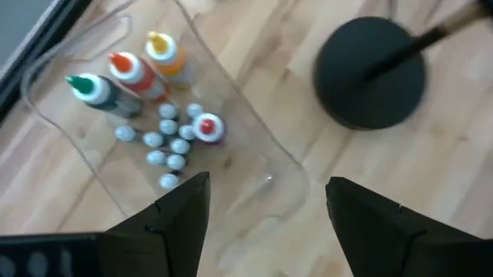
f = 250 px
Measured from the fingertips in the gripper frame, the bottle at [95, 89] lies 15.7 centimetres to the left, 2.1 centimetres up and 14.1 centimetres forward.
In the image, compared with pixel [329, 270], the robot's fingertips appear higher.
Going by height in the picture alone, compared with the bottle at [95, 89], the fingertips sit lower.
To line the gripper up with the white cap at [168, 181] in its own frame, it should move 10.8 centimetres to the left and 9.3 centimetres down.
